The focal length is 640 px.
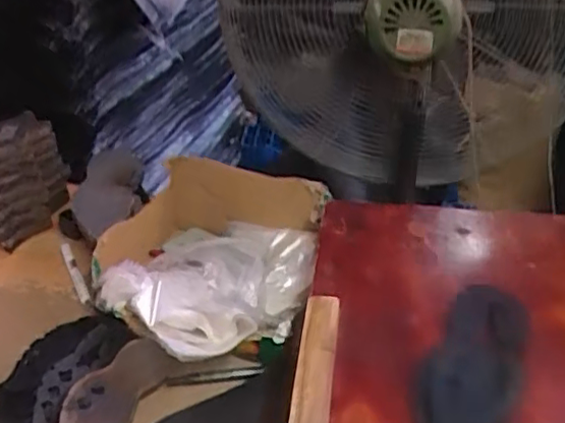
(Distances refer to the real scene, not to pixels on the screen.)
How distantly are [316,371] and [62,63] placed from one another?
100.1cm

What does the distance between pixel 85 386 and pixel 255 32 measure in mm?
1310

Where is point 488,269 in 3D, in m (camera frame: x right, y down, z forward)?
(0.247, 0.070, 0.764)

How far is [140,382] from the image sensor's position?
76.8 centimetres

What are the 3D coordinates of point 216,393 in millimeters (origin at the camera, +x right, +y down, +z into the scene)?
(-83, 229, 819)

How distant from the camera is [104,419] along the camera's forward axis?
72.8 cm

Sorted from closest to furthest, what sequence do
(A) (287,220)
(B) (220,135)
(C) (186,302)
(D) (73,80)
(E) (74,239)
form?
(C) (186,302), (A) (287,220), (E) (74,239), (D) (73,80), (B) (220,135)

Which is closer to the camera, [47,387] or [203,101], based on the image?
[47,387]

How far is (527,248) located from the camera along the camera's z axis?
784 millimetres

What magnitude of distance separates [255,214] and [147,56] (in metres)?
0.672

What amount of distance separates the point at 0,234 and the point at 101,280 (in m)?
0.303

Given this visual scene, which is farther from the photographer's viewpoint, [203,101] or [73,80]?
[203,101]

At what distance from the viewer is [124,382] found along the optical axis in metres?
0.770

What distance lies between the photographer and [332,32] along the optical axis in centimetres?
127.3

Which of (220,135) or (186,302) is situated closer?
(186,302)

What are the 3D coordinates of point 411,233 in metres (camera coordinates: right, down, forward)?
(0.163, 0.028, 0.805)

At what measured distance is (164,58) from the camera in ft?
5.504

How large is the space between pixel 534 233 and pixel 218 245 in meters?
0.421

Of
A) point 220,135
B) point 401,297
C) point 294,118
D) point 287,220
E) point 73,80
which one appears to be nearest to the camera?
point 401,297

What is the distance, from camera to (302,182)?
3.090ft

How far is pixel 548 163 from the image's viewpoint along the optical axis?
1572 mm

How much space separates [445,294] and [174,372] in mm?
356

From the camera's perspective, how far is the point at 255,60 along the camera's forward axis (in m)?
1.990
